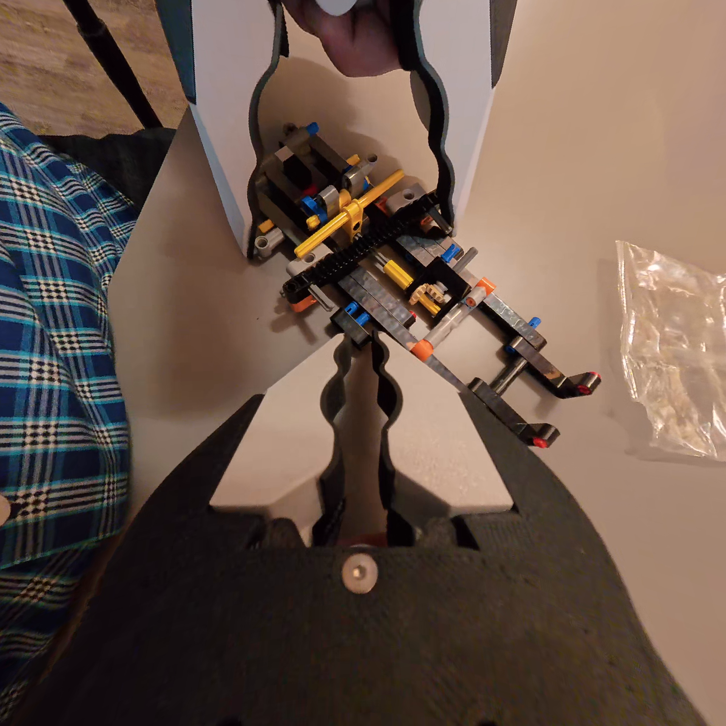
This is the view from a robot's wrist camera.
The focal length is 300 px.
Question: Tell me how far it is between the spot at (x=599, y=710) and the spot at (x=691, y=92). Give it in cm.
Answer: approx 35.7 cm

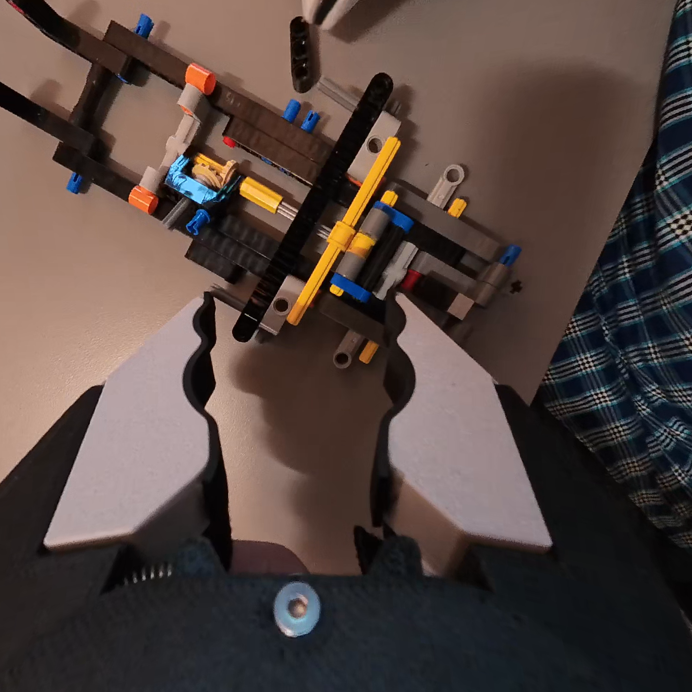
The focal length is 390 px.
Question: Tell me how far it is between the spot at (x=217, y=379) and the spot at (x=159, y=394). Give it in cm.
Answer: approx 8.0 cm

